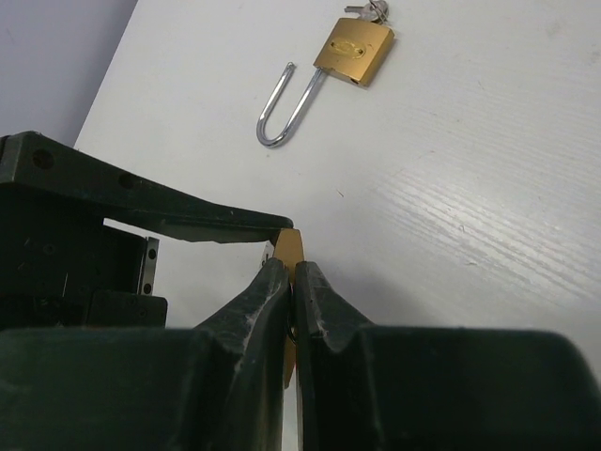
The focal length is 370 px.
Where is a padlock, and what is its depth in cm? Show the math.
Location: (355, 49)
Endpoints: (340, 77), (370, 22)
Apparent span = √((370 − 340)² + (77 − 22)²) = 63 px
Actual span ≈ 4.8 cm
Depth = focal length × actual span ÷ apparent span = 370 × 4.8 ÷ 63 = 28.2 cm
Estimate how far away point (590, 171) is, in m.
0.200
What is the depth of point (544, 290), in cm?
20.2
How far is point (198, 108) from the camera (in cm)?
42.2
